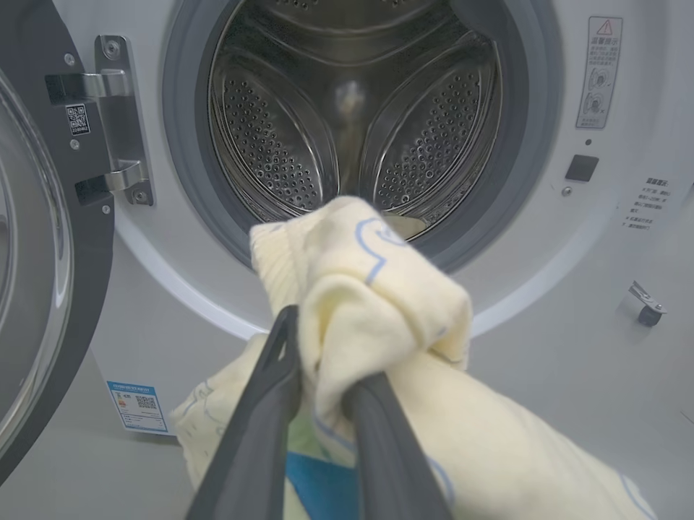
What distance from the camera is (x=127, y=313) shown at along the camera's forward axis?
0.332 m

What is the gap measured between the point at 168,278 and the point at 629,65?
16.21 inches

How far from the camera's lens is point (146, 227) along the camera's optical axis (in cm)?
30.7

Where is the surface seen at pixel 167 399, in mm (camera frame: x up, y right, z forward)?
(-174, -223, 413)

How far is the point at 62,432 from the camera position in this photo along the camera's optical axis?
1.418 ft

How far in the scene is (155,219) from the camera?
1.009 ft

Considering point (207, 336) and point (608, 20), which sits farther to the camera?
point (207, 336)

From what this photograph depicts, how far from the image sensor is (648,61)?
271 mm

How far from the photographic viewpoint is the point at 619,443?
0.730 m

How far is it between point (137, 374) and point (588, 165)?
49.1cm

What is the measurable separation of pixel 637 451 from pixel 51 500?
1.003 meters

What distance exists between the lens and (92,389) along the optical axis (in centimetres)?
40.9

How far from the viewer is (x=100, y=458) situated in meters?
0.426

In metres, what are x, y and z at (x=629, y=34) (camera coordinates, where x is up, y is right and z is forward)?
(0.155, 0.193, 0.258)

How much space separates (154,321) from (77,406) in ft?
0.761

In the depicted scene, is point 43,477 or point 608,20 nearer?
point 608,20

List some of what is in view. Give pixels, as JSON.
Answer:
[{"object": "metal hinge", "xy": [113, 123]}]
